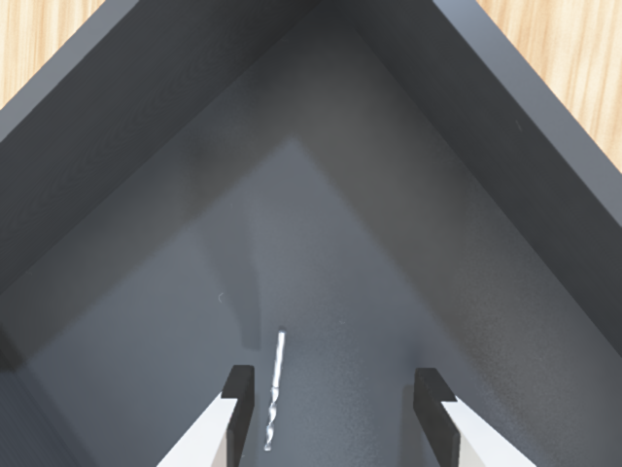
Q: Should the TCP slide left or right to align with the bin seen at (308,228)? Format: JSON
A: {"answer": "left"}
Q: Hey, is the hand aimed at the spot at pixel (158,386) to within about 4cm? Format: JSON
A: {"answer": false}
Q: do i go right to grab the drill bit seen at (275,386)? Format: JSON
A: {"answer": false}
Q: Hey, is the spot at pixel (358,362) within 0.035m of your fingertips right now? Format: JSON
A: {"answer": true}
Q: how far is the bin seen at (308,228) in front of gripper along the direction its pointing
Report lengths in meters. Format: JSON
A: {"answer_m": 0.024}
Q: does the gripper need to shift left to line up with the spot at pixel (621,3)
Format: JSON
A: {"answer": false}
